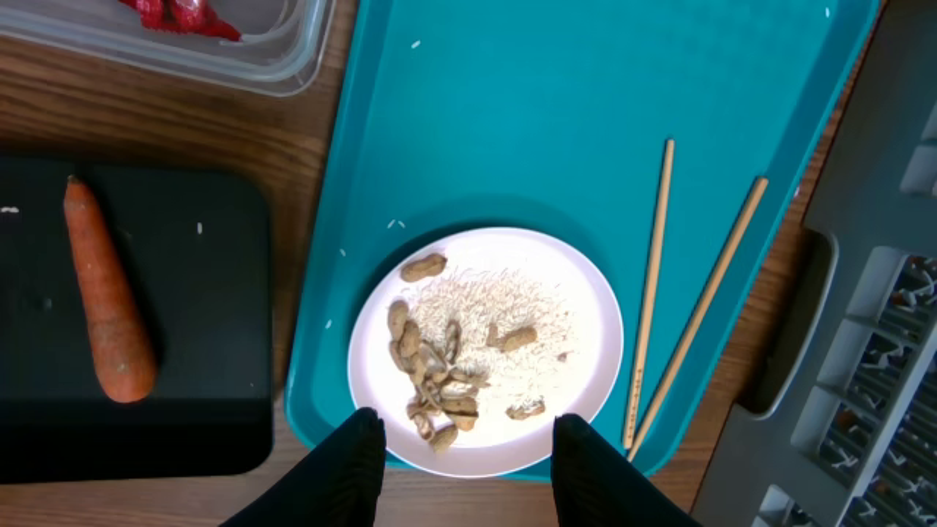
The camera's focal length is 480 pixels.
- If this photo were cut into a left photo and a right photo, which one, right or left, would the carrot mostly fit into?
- left
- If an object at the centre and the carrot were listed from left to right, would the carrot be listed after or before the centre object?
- before
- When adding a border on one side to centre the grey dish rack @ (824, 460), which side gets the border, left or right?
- right
